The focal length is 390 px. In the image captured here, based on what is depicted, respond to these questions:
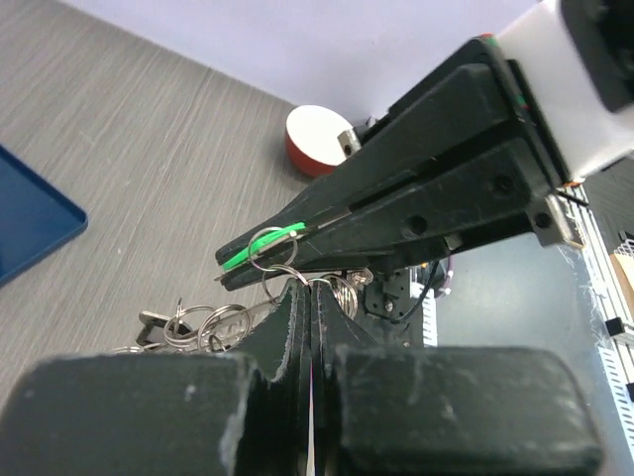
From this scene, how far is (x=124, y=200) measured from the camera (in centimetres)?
46.1

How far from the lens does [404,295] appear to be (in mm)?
544

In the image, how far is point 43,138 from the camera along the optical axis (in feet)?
1.511

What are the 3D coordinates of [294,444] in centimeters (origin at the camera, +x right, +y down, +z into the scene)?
(-0.4, 3.4, 6.5)

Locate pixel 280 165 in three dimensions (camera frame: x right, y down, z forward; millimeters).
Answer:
(-56, -114, 593)

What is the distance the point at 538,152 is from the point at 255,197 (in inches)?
17.53

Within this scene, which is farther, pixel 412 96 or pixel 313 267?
pixel 313 267

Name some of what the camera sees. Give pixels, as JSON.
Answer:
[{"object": "keys", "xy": [163, 321]}, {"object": "small split rings", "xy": [223, 319]}]

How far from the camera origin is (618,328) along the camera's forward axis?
2.236 ft

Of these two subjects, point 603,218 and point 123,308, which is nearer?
point 123,308

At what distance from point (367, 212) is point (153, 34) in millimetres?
667

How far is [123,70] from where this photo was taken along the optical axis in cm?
56.5

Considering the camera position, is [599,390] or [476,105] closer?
[476,105]

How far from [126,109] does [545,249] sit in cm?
76.6

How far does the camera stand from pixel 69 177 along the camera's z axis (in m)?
0.449

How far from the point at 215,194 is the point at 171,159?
76 mm

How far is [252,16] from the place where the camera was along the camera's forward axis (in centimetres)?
61.5

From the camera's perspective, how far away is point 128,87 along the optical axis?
55.3 cm
